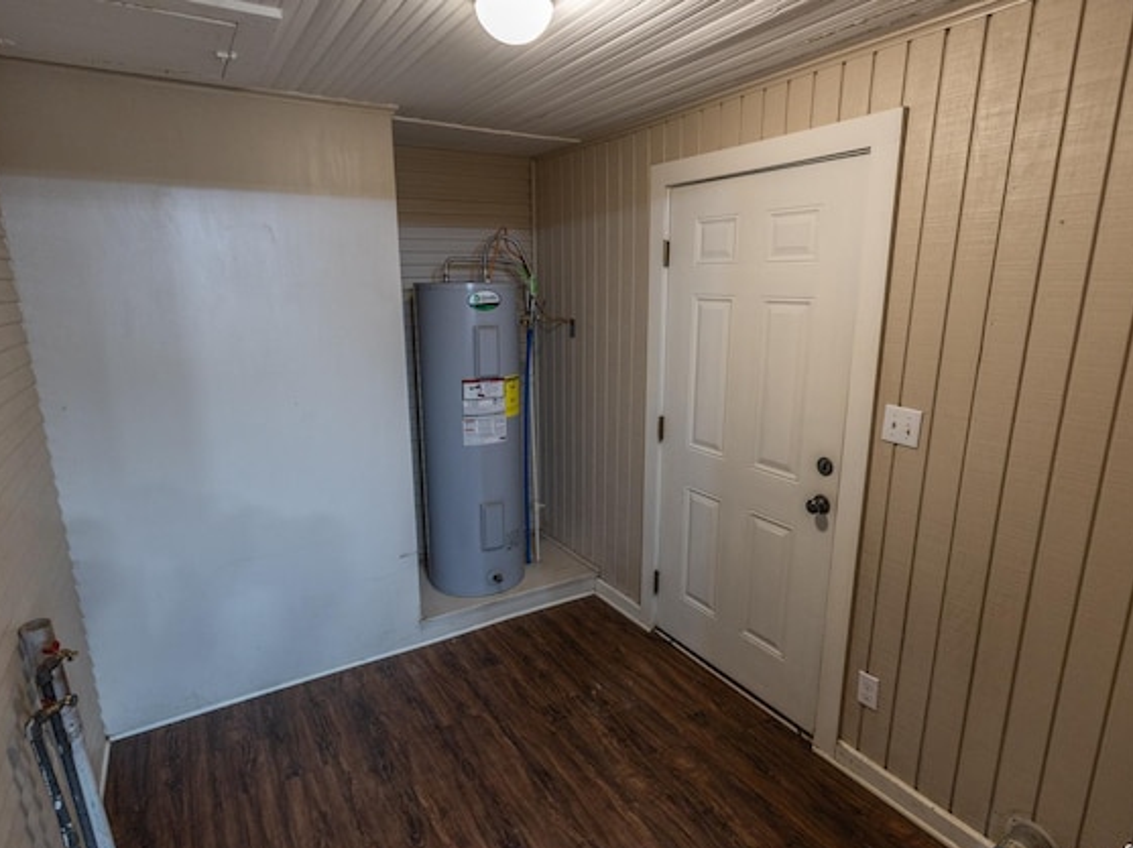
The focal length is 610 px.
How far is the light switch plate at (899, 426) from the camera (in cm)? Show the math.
Edges: (882, 420), (921, 428)
Actual span ≈ 11.7 cm
Span in pixels = sqrt((921 - 882)^2 + (428 - 420)^2) = 40 px
Distance = focal length * actual span / span in pixels = 610 * 11.7 / 40 = 178.4 cm
